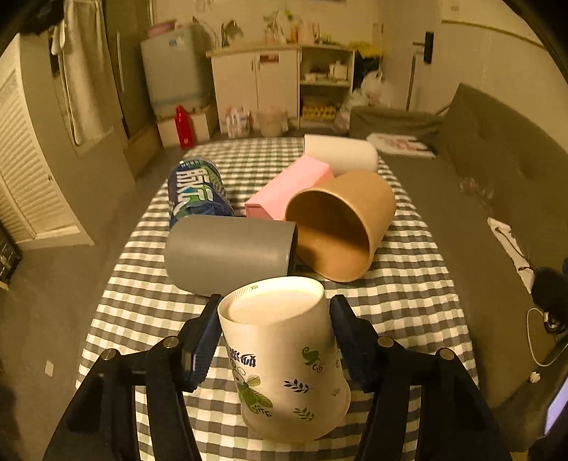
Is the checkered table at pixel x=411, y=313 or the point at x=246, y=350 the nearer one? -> the point at x=246, y=350
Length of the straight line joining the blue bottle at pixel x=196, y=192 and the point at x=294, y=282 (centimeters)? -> roughly 13.6 centimeters
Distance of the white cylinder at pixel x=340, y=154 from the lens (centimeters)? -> roughly 26.8 centimeters
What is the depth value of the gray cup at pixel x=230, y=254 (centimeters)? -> roughly 14.9 centimeters
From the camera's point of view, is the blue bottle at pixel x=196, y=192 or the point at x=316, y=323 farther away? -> the blue bottle at pixel x=196, y=192
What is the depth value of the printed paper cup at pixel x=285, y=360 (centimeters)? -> roughly 7.9 centimeters
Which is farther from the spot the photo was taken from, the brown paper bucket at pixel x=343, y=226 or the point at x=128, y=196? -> the point at x=128, y=196
